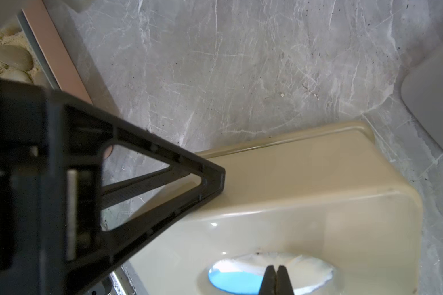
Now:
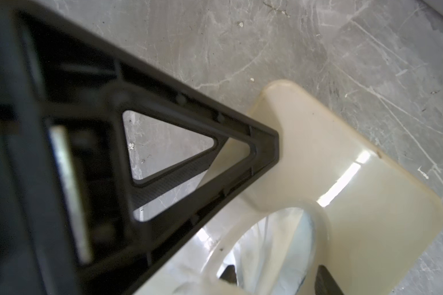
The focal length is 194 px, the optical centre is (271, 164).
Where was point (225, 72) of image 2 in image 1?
[262, 126]
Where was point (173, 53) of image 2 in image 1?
[225, 101]
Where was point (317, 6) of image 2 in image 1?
[340, 97]
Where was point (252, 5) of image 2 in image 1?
[293, 83]
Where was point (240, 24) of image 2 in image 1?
[282, 95]
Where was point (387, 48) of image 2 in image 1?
[384, 141]
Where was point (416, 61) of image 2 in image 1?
[403, 156]
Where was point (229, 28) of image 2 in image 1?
[273, 95]
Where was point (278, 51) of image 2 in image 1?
[306, 121]
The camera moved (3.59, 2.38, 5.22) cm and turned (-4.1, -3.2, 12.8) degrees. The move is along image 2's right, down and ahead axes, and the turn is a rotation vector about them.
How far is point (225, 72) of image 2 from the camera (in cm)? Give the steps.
Match in image 1: (262, 126)
Lens distortion: small, but non-square pixels can throw off triangulation
Estimated depth ≈ 18.9 cm
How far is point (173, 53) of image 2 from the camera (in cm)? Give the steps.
Match in image 1: (225, 101)
Lens distortion: small, but non-square pixels can throw off triangulation
Estimated depth ≈ 19.2 cm
